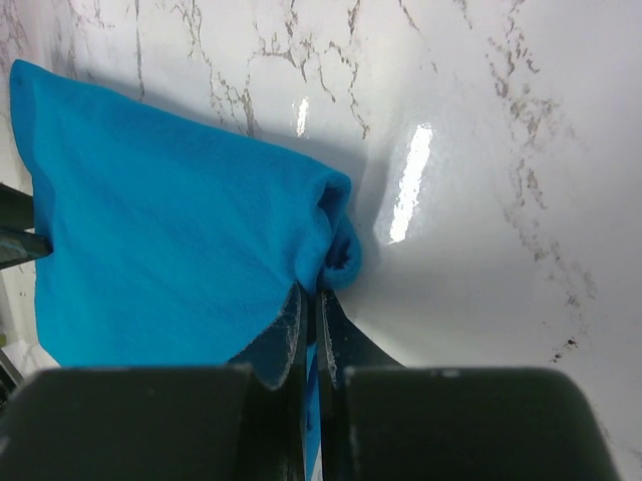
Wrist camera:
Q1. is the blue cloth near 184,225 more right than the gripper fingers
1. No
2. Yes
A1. 1. No

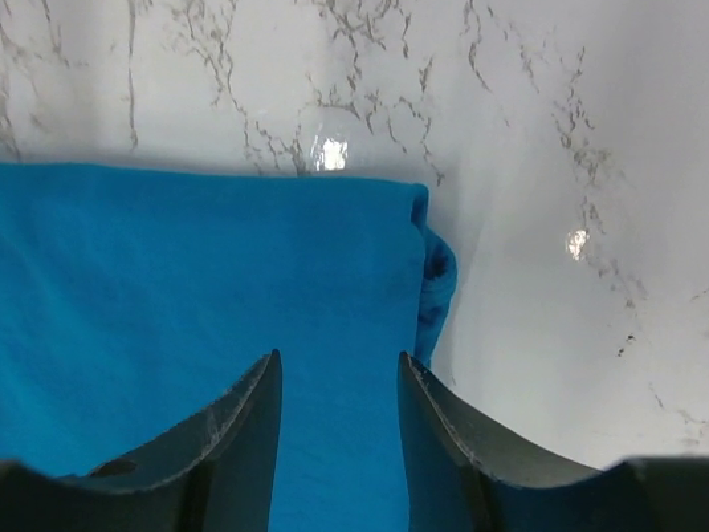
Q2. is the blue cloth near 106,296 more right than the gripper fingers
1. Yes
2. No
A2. 2. No

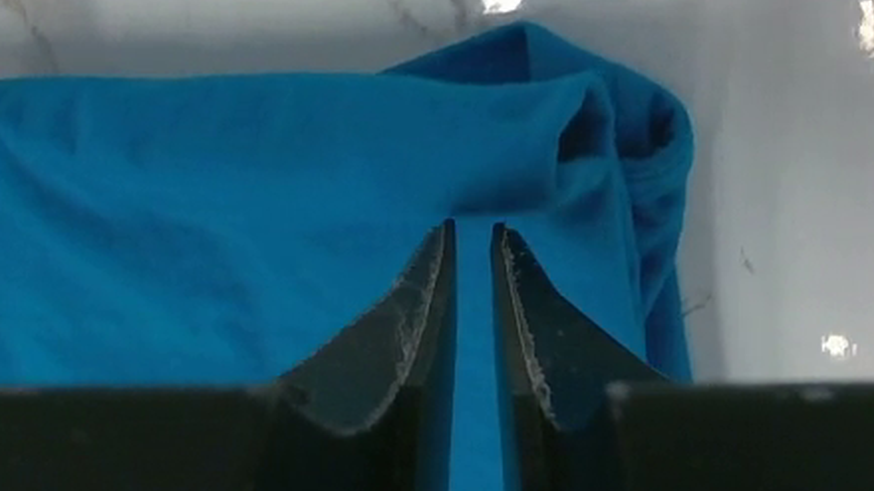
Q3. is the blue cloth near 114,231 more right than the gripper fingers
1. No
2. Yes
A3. 1. No

